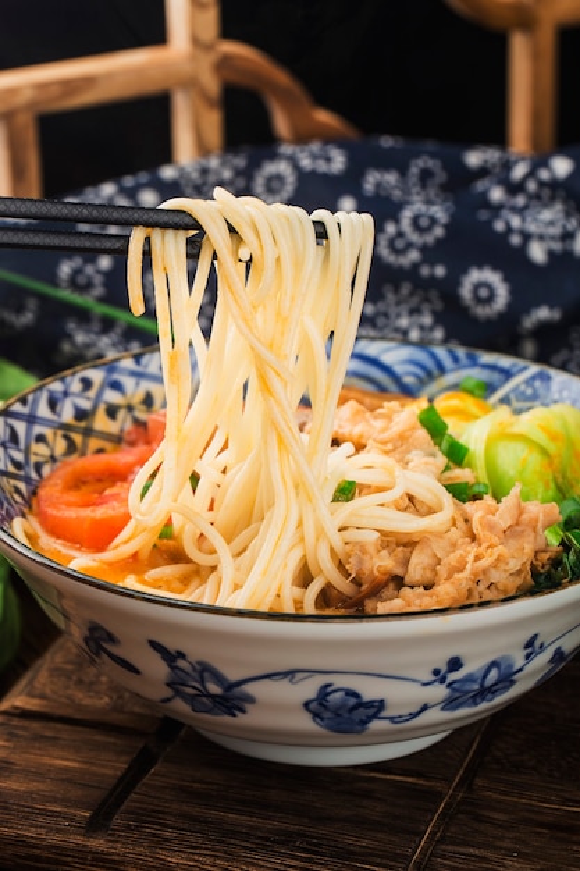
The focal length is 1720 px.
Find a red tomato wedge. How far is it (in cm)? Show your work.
Pixel: (89, 497)
Edges: (47, 532), (149, 444)
Apparent size = √((149 - 47)² + (532 - 444)²) = 135 px
Actual size ≈ 4.6 cm
Distance from the camera = focal length · actual size / apparent size = 1720 · 4.6 / 135 = 58.6 cm
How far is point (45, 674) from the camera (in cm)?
58.3
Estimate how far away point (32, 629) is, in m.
0.65
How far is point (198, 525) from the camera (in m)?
0.54
